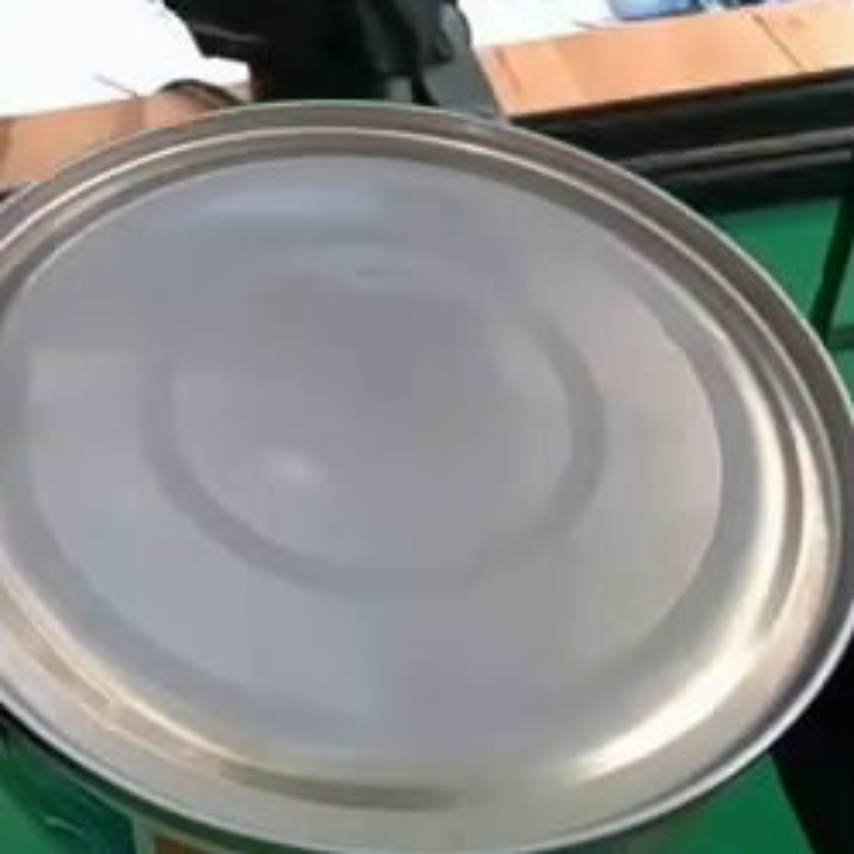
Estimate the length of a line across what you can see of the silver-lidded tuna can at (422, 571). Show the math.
Actual span: about 7.5 cm
Endpoints: (48, 179), (664, 824)
Span in pixels = sqrt((664 - 48)^2 + (824 - 179)^2) = 892 px
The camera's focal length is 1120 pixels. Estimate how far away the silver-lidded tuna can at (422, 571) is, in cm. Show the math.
Distance from the camera = focal length * actual span / span in pixels = 1120 * 7.5 / 892 = 9.4 cm
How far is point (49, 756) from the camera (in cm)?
7.6
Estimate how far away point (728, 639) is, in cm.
8.2
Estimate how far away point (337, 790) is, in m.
0.074
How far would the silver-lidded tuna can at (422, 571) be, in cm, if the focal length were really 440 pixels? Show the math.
Distance from the camera = focal length * actual span / span in pixels = 440 * 7.5 / 892 = 3.7 cm
